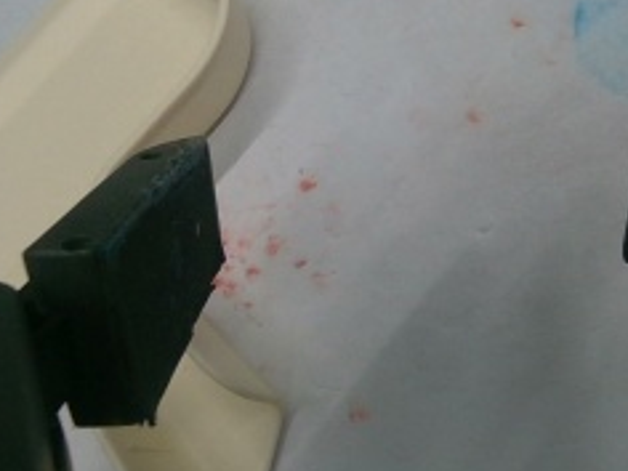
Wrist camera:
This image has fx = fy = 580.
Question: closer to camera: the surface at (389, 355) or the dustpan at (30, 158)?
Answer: the surface at (389, 355)

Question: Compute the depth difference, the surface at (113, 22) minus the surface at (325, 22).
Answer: 3.6 cm

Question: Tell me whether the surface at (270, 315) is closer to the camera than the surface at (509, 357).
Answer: no

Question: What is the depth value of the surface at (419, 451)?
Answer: 11.7 cm

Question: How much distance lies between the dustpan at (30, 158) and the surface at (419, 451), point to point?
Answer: 15.1 cm

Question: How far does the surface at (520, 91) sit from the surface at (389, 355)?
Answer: 7.0 cm

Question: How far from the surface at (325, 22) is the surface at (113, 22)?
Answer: 8.0 cm

